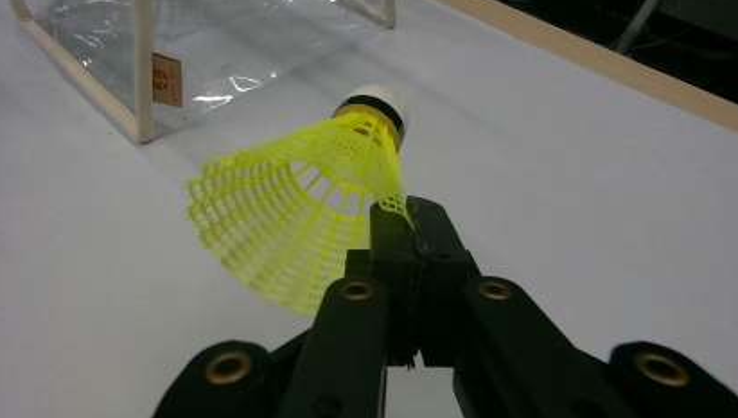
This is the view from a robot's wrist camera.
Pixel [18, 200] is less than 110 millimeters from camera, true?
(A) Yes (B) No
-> B
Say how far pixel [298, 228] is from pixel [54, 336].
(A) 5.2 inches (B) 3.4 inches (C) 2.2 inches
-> A
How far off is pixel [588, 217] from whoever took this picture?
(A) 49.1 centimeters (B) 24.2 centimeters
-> B
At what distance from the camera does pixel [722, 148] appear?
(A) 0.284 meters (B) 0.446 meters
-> A
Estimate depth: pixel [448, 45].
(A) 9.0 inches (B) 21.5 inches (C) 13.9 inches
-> C
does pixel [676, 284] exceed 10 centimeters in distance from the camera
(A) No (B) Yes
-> B
